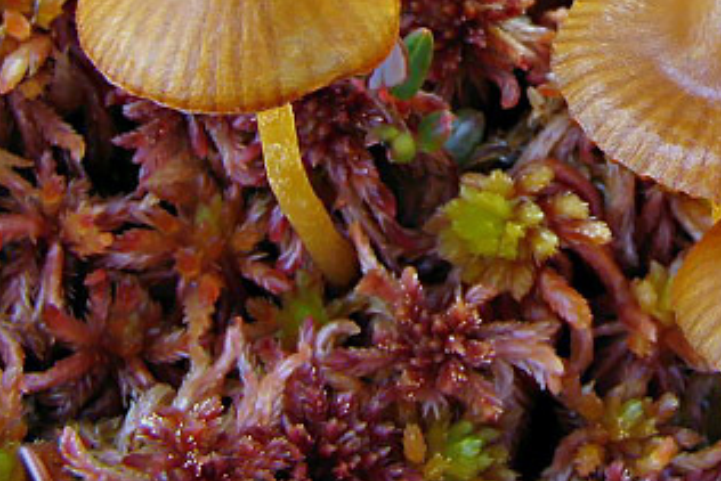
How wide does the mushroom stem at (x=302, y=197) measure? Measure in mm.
My estimate is 3 millimetres.
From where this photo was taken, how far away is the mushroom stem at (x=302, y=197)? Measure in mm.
I'd say 151 millimetres.
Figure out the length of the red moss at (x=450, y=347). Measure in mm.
16 millimetres.
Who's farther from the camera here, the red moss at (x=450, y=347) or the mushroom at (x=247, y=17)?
The red moss is deeper.
